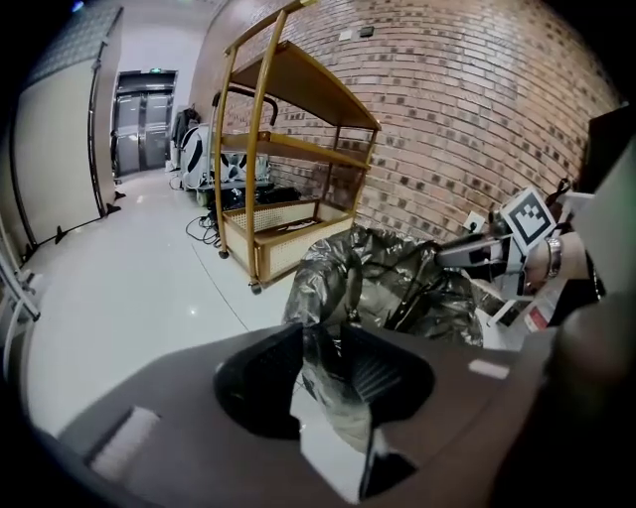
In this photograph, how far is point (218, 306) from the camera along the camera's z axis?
392 millimetres

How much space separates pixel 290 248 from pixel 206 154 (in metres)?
0.916

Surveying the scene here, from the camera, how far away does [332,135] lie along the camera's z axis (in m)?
0.811

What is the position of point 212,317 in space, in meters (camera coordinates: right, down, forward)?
(-0.317, 0.192, 0.357)

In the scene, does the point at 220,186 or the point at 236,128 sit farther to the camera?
the point at 236,128

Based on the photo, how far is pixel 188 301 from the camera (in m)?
0.369

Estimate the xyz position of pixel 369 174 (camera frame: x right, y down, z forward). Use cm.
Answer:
(27.0, -44.0, 77.9)

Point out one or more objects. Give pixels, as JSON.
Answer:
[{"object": "bag", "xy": [397, 278]}]

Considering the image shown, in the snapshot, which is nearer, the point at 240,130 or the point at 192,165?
the point at 192,165

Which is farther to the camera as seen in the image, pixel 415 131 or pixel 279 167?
pixel 279 167

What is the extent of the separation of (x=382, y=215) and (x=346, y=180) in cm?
31.2

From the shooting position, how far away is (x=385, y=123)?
0.620 metres

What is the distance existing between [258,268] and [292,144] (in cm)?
34.7

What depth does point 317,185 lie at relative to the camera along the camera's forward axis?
3.295 ft

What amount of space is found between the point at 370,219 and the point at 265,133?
748mm

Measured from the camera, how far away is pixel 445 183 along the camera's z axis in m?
0.568

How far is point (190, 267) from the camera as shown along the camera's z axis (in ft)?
1.578

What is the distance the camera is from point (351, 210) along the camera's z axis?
0.871 metres
